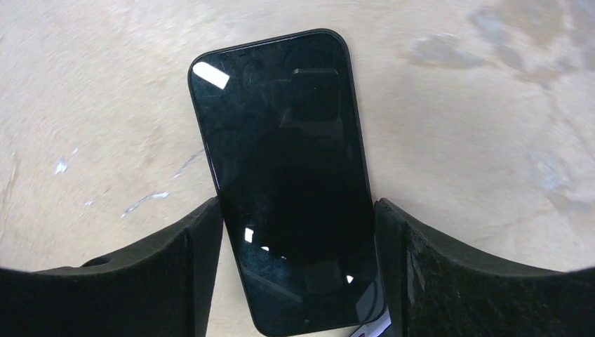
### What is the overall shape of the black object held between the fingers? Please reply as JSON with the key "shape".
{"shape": "rounded rectangle"}

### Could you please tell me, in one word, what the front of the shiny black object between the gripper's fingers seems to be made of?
Glass

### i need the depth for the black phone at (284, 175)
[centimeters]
14.6 cm

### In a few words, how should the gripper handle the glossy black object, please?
Grip gently by the sides

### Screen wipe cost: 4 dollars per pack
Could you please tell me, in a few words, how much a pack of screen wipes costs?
4 dollars per pack

